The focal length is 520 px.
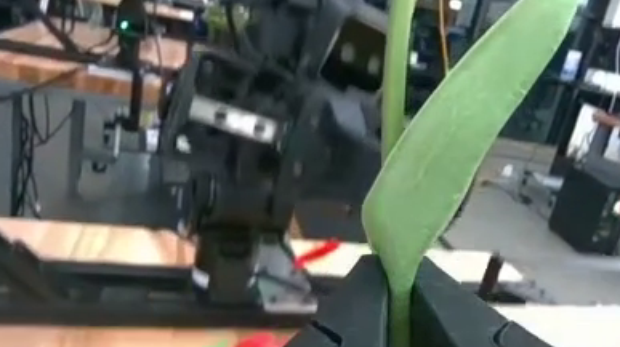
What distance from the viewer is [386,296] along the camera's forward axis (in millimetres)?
86

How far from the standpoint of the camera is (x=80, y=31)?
165.2cm

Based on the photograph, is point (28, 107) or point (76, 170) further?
point (76, 170)

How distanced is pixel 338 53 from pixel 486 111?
20.5cm

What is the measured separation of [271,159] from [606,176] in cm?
333.0

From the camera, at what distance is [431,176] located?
9.5cm

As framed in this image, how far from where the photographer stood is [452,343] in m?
0.067

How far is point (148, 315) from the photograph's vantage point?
0.437m

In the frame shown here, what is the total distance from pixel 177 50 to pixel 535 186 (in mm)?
3035

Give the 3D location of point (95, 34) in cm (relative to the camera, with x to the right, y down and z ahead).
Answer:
(-63.3, -41.3, 162.1)

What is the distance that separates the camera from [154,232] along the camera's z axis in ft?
1.935

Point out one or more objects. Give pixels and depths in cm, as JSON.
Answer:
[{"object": "thin green tulip stem", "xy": [398, 271], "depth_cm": 9.5}, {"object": "long leaf", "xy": [478, 101], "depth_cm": 9.5}]

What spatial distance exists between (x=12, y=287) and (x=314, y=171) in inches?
11.21

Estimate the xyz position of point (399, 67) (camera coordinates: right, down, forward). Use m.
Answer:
(0.019, -0.022, 0.109)

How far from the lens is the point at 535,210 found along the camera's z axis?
3630 millimetres

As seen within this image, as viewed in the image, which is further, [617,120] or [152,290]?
[617,120]

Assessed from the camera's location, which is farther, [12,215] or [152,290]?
[12,215]

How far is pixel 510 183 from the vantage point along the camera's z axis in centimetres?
401.4
